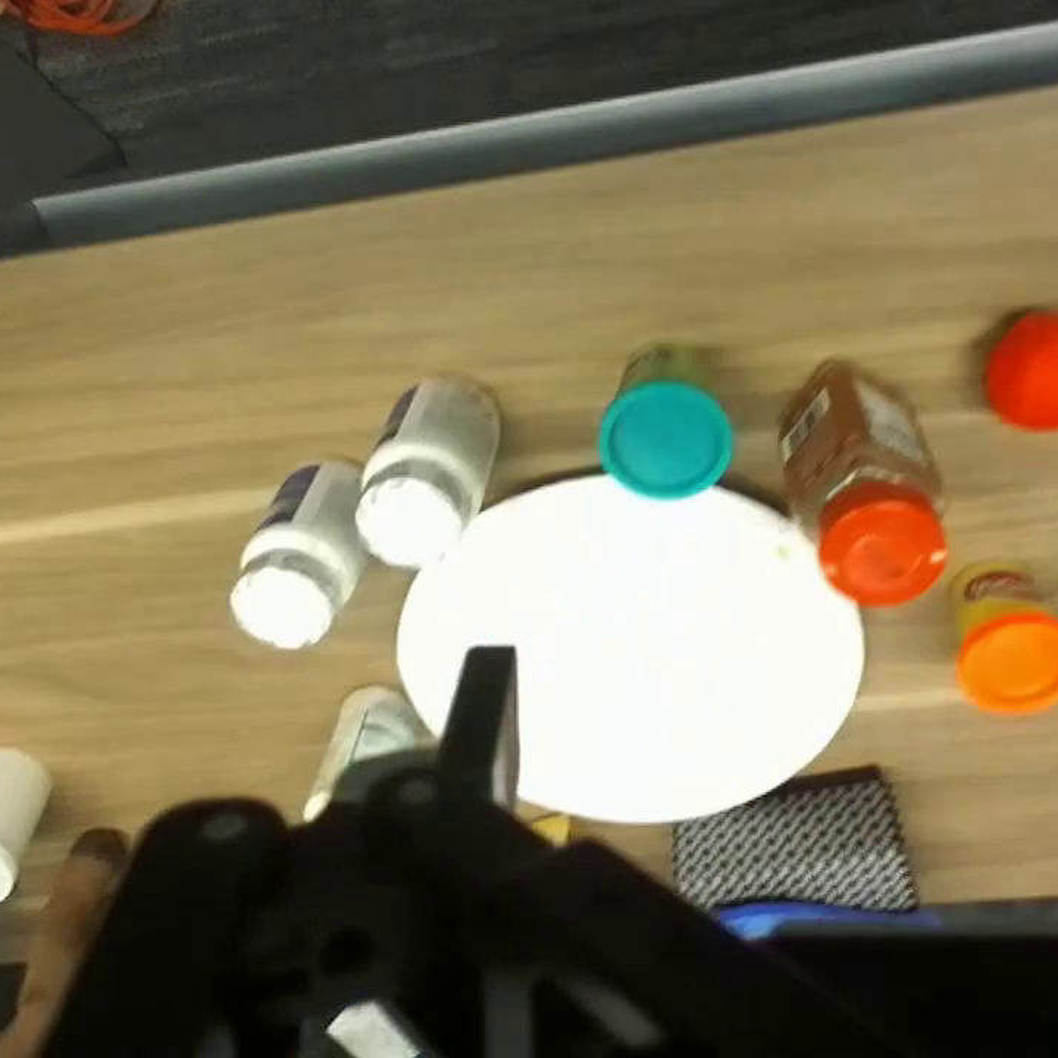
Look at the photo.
**Question:** Suppose a light puff of air blows the short orange-lidded bottle at (854, 450) slightly toward the camera's right. Do the short orange-lidded bottle at (854, 450) and the teal lid end up closer together or further apart?
**Answer:** Further apart.

**Question:** Which way would you flick the teal lid, left or right from the camera's view, to widen its gap to the short orange-lidded bottle at (854, 450)?
**Answer:** Left.

